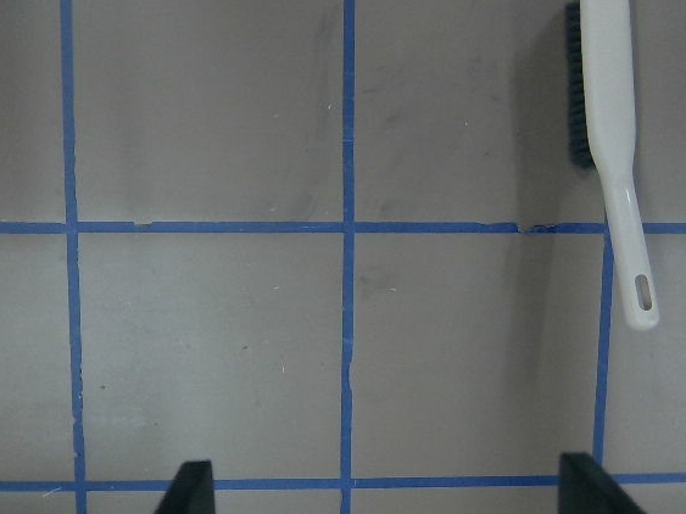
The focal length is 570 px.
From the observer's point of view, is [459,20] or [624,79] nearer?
[624,79]

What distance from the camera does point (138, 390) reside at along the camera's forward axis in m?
0.511

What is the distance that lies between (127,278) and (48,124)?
0.487ft

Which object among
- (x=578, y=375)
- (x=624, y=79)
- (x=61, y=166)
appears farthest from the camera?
(x=578, y=375)

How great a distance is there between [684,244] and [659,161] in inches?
3.14

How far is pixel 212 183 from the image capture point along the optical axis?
0.499 metres

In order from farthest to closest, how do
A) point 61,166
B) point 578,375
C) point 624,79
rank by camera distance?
point 578,375
point 61,166
point 624,79

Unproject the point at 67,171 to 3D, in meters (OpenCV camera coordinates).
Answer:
(-0.241, -0.075, 0.493)

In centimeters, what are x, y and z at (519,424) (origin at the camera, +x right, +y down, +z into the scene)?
(16.5, 15.7, 52.7)

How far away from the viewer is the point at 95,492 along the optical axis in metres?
0.516

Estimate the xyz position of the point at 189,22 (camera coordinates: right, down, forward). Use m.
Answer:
(-0.132, -0.202, 0.488)

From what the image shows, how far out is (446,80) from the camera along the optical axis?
500 millimetres

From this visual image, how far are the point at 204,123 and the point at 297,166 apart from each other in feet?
0.293

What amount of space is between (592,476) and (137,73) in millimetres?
478

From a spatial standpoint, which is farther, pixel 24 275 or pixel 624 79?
pixel 24 275

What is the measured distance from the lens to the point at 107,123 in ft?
1.613

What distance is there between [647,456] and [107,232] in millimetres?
541

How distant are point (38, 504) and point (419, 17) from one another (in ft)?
1.836

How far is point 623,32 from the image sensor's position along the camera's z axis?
1.496 feet

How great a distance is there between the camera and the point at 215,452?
518 millimetres

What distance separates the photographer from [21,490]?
1.685ft

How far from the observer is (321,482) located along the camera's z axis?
1.718ft
